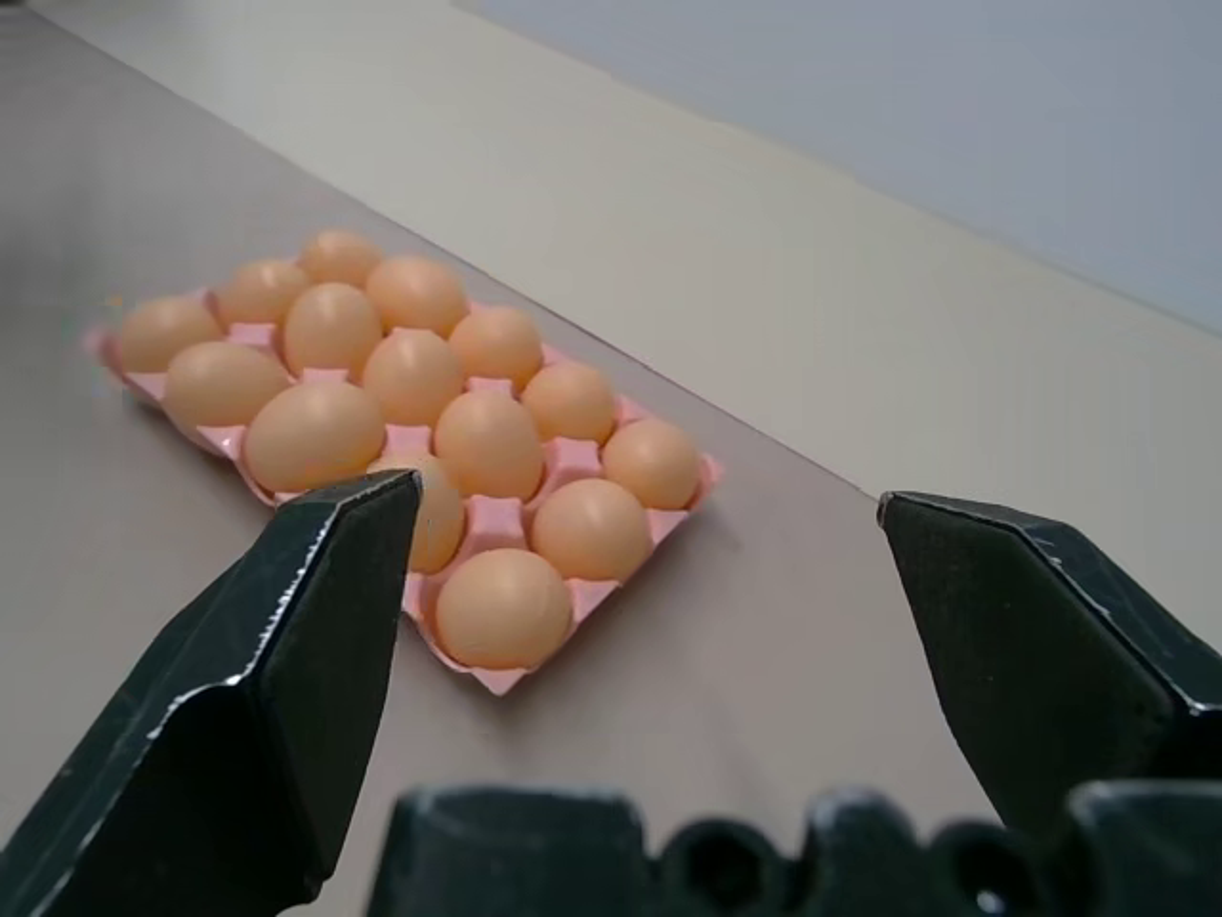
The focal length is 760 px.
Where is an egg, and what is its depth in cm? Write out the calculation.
Position in the image: (503, 616)
Edge pixels: (436, 609), (571, 609)
Span in the image = 571 - 436 = 135 px
Physical span ≈ 4.0 cm
Depth = focal length · physical span / span in the image = 760 · 4.0 / 135 = 22.5 cm
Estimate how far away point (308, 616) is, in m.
0.064
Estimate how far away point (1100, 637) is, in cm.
6.2
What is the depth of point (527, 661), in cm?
22.1
